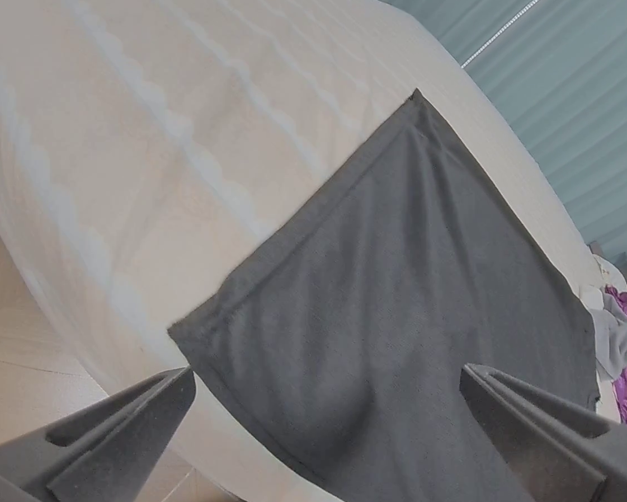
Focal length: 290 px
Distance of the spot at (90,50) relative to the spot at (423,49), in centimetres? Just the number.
86.0
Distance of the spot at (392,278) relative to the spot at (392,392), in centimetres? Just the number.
7.0
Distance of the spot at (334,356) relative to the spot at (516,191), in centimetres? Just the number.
59.6
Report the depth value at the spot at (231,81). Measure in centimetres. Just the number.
19.0
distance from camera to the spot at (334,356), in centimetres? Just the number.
14.0
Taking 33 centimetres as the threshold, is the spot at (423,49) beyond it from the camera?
Yes.
